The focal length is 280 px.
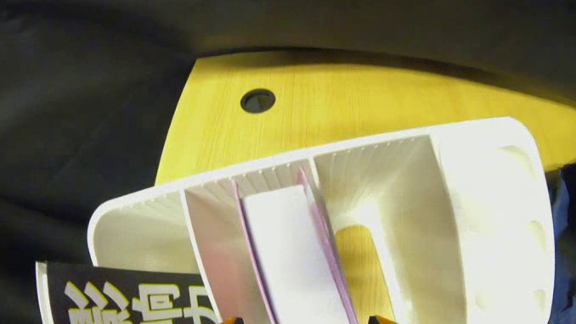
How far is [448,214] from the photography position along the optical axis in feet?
0.51

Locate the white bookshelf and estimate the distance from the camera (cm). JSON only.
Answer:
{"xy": [442, 237], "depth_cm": 16.9}

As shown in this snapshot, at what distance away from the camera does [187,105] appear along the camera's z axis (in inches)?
17.55

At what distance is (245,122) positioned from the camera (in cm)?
41.4

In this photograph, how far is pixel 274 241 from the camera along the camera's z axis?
141 mm

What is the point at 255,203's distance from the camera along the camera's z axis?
15.1cm

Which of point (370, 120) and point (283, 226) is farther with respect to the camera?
point (370, 120)

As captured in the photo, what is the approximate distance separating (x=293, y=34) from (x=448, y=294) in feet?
1.33

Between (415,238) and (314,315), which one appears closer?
(314,315)

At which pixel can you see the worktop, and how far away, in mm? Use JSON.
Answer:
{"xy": [349, 97], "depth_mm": 420}

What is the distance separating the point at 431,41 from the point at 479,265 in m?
0.35

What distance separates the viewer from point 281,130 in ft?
1.32

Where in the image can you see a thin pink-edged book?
[307,304]

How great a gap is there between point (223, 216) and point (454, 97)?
0.43m

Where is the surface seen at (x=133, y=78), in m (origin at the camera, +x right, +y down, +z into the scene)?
(-0.271, -0.181, 0.409)

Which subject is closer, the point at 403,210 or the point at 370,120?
the point at 403,210

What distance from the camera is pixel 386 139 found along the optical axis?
0.17 meters

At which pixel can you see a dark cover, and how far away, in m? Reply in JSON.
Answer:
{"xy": [120, 313], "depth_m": 0.115}

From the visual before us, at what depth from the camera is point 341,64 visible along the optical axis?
0.46m

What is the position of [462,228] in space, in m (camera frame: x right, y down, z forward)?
(0.117, 0.046, 0.150)

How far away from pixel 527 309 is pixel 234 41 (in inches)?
20.33
